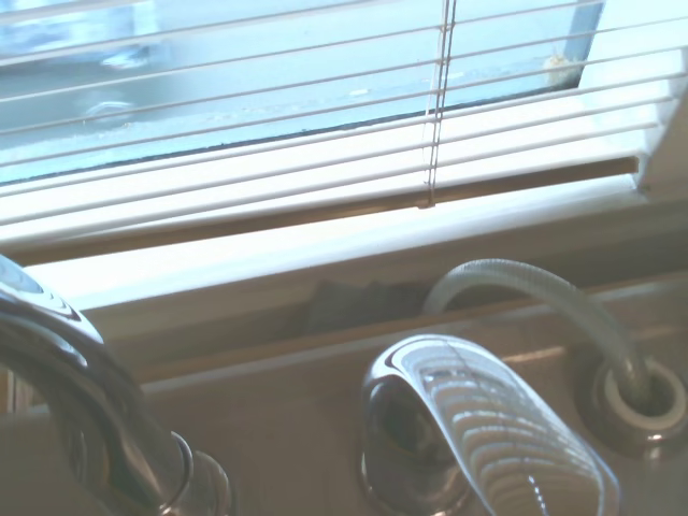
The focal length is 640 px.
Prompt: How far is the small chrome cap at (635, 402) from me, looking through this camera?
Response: roughly 11.8 in

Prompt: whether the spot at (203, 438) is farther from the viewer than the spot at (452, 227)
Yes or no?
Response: no

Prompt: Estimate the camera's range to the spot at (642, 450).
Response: roughly 11.6 in

